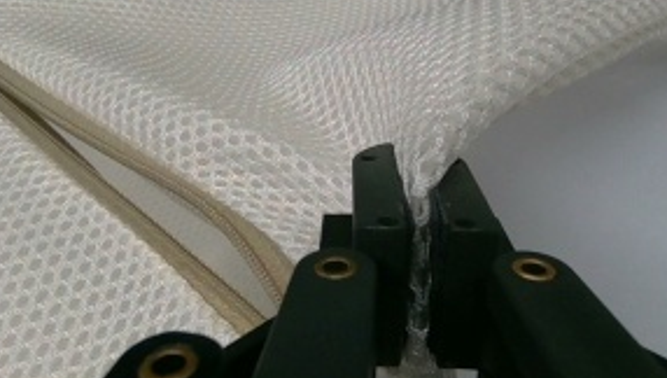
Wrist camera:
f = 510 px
Where in the image do you see the zipper, and how far from the camera (in centimeters)? -> [43, 124], 19.4 centimeters
